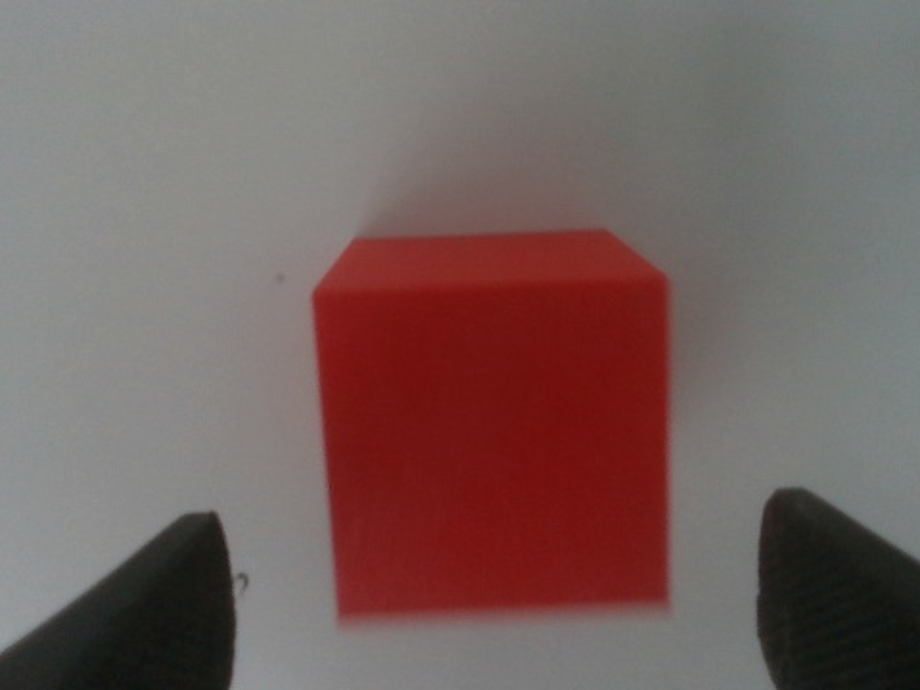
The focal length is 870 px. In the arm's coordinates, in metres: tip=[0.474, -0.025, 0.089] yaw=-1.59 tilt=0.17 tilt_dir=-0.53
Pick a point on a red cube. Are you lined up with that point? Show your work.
Red cube: pixel (495, 332)
Spot straight below the gripper: (498, 547)
Gap right in the image ≈ 0.001 m
Gap up in the image ≈ 0.032 m
Image right, in the arm's axes = (cos(yaw), sin(yaw)) = (cos(-1.59), sin(-1.59)) = (-0.019, -1.000)
Image up, in the arm's axes = (-sin(yaw), cos(yaw)) = (1.000, -0.019)
Move = gap right × image right + gap up × image up = 0.001 × (-0.019, -1.000) + 0.032 × (1.000, -0.019) = (0.032, -0.002) m
Goal = tip + move = (0.474, -0.025) + (0.032, -0.002) = (0.506, -0.027) m
Length of the move = √(0.032² + (-0.002)²) = 0.032 m
Lined up (within 0.02 m)? 0.032 ≥ 0.02, so no
